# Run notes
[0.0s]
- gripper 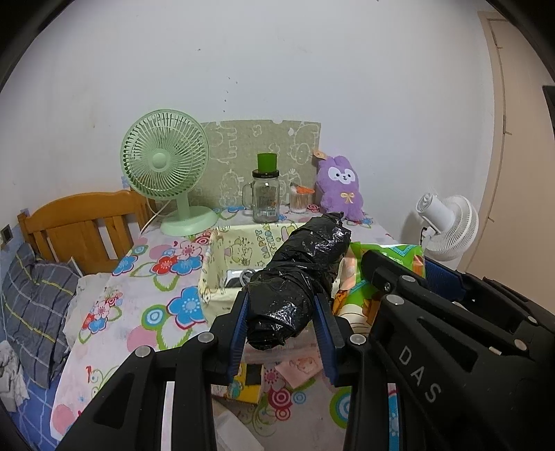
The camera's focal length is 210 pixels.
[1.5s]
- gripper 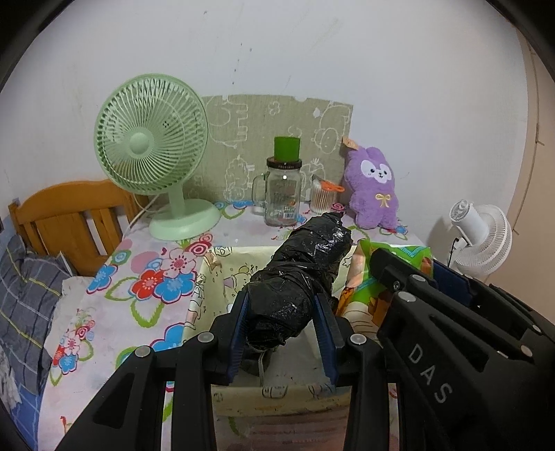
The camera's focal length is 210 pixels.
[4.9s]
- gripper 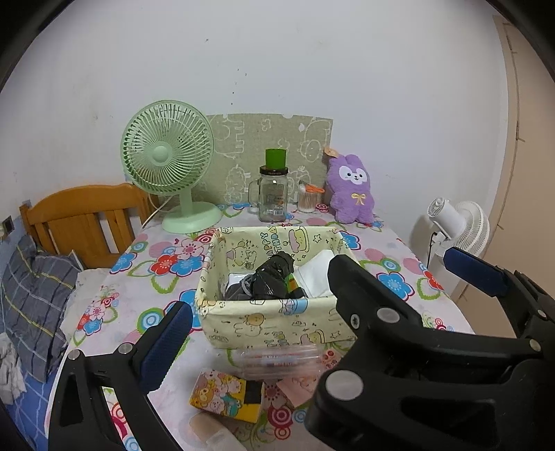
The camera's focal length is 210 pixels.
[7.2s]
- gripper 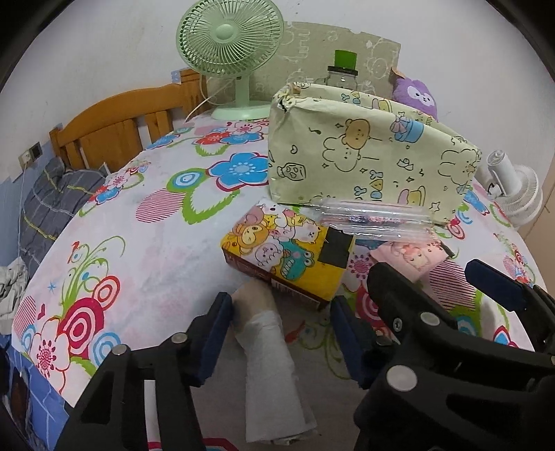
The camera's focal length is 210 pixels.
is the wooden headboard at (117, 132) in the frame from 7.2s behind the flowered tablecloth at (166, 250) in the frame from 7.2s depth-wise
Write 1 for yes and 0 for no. 1
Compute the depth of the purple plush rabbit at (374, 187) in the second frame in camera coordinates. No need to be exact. About 45 cm from the camera.
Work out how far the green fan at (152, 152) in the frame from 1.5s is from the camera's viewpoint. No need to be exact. I'd estimate 27 cm.
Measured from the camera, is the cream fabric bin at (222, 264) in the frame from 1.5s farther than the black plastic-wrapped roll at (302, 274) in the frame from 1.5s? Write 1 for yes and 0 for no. 1
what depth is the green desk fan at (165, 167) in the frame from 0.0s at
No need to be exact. It's about 39 cm away.
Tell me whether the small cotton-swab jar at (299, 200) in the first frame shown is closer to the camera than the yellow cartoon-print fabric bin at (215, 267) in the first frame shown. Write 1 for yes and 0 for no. 0
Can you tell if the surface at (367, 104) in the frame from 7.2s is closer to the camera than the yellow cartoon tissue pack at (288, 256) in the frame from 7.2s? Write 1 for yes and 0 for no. 0
